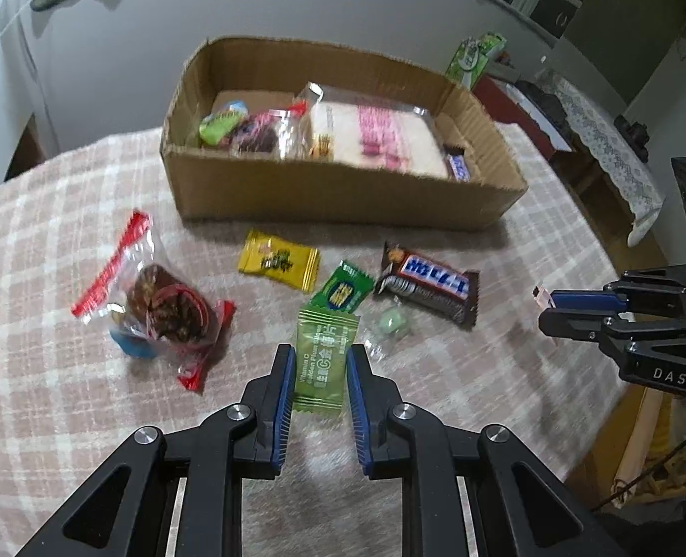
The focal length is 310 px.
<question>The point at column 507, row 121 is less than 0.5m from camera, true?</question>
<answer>No.</answer>
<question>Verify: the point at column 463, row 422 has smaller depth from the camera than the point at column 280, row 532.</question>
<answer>No.</answer>
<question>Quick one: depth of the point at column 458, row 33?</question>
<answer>0.621m.</answer>
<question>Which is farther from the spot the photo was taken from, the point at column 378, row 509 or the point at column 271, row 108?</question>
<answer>The point at column 271, row 108.</answer>
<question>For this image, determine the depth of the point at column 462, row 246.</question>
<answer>0.241m.</answer>
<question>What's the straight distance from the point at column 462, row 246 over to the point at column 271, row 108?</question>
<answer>0.207m.</answer>
